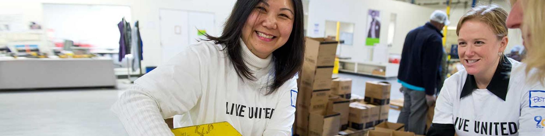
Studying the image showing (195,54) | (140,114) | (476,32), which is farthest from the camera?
(476,32)

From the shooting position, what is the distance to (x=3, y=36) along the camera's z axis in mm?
6434

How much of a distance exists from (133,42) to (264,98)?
248 inches

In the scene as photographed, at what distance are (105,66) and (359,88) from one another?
556 cm

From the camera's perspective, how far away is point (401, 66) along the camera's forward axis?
3.33m

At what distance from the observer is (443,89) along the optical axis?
1.40m

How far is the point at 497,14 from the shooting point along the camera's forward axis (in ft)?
4.12

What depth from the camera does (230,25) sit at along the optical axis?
1.04 metres

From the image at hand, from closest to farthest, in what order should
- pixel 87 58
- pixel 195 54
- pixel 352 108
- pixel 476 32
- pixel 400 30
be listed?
pixel 195 54 < pixel 476 32 < pixel 352 108 < pixel 87 58 < pixel 400 30

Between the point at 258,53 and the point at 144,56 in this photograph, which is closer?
the point at 258,53

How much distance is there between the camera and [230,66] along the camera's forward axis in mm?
1056

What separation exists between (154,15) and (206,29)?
138cm

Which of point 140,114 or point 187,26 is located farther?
point 187,26

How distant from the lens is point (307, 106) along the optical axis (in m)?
3.12

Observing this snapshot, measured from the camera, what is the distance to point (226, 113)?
3.36 ft

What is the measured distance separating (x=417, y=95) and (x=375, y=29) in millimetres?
8744

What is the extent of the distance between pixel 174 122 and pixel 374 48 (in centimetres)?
1126

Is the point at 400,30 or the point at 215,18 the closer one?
the point at 215,18

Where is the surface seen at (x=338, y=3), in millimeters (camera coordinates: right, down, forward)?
(2184, -2130, 9914)

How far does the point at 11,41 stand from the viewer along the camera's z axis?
654 cm

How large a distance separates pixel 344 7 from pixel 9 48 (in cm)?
905

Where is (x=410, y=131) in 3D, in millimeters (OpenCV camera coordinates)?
(1493, 685, 3230)

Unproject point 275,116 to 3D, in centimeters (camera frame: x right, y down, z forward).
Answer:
(1, 18, 113)
